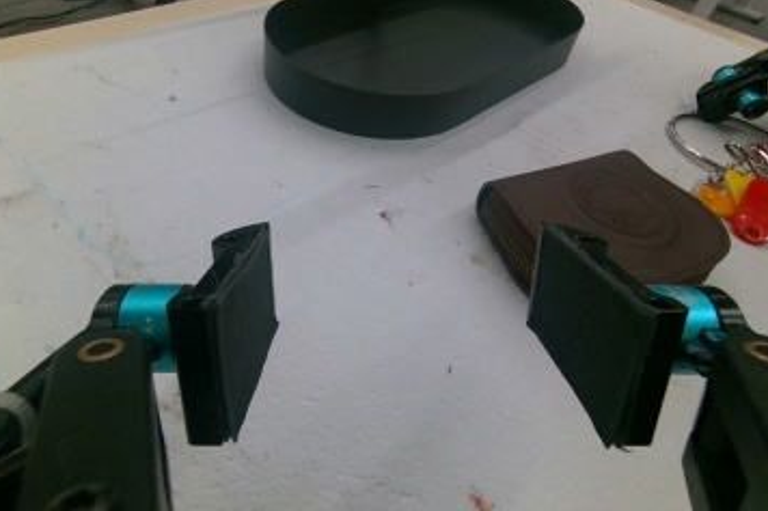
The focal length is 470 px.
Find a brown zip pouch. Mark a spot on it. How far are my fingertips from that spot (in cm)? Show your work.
Where the fingertips would meet: at (402, 283), depth ≈ 11.4 cm
Brown zip pouch: at (602, 195), depth ≈ 23.2 cm
Forward = object depth − fingertip depth = 23.2 − 11.4 = 11.8 cm
Right of the fingertips ≈ 11.0 cm
Down from the fingertips ≈ -3.6 cm
Total distance = √(forward² + right² + down²) = √(11.8² + 11.0² + (-3.6)²) = 16.5 cm
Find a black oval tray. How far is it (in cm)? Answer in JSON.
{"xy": [389, 65], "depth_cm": 34.9}
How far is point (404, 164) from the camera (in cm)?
27.2
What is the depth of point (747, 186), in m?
0.278
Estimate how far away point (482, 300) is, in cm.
21.2
